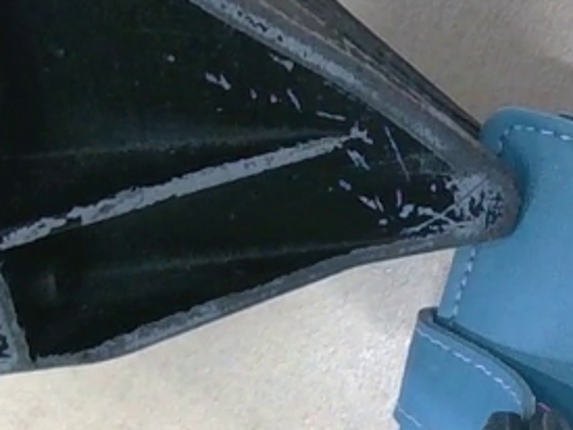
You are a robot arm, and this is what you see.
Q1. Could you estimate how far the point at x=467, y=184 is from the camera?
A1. 5.7 inches

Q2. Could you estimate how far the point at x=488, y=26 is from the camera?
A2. 6.7 inches

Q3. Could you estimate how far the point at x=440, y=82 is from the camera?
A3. 7.0 inches

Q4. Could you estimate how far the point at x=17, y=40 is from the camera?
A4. 4.7 inches

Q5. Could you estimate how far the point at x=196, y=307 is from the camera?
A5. 5.5 inches

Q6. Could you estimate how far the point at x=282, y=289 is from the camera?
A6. 5.7 inches

